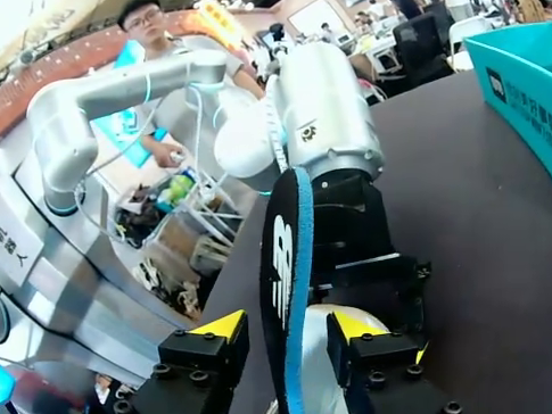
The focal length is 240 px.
Q: how far away is the spot at pixel (429,213) from the camera in this shot
Give it in centimetres.
A: approximately 27 centimeters
Q: how much farther is the spot at pixel (151,280) compared to the spot at pixel (480,125)
Give it in centimetres.
A: approximately 180 centimeters
Q: Based on this photo, what's the distance between the spot at pixel (480,125) and the spot at pixel (231,232), in centimetres?
A: approximately 207 centimeters
Q: Kindly provide the distance between the spot at pixel (227,250) and the spot at pixel (107,280). Give it in centimetres.
A: approximately 146 centimeters
